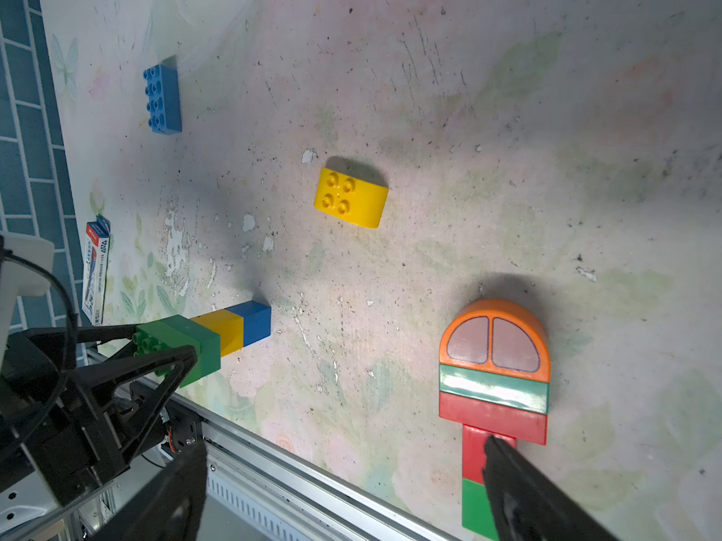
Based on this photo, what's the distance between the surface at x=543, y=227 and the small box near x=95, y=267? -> Roughly 681 mm.
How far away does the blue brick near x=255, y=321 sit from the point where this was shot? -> That's 304 mm.
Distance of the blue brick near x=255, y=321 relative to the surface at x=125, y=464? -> Estimated: 148 mm.
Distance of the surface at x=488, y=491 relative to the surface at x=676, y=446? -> About 169 mm.
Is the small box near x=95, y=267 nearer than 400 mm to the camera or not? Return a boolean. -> false
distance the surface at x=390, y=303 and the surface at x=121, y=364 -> I'd say 196 mm.
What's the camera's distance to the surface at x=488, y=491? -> 92 mm.
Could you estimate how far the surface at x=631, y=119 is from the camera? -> Maybe 177 mm.
